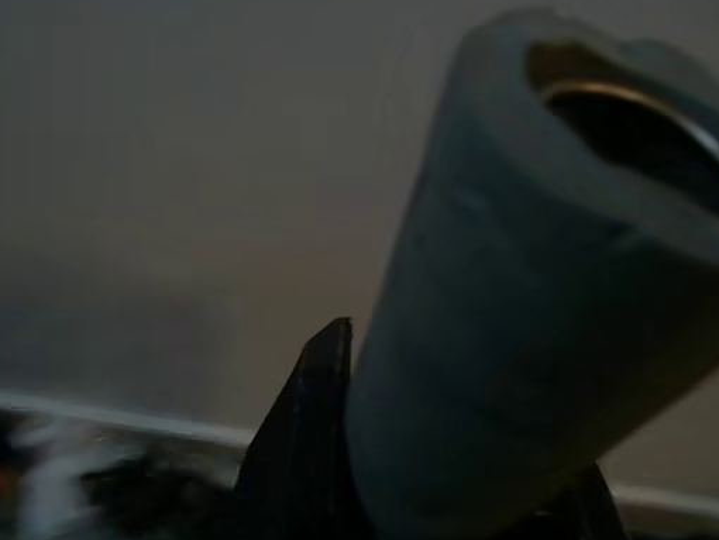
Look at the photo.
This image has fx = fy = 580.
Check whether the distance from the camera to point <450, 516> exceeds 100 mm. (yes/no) No
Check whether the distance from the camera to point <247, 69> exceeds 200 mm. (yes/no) Yes
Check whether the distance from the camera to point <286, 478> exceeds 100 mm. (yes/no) No
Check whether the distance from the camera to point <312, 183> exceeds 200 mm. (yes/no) Yes
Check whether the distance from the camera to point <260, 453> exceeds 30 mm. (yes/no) Yes
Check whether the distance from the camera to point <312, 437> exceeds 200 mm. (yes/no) No
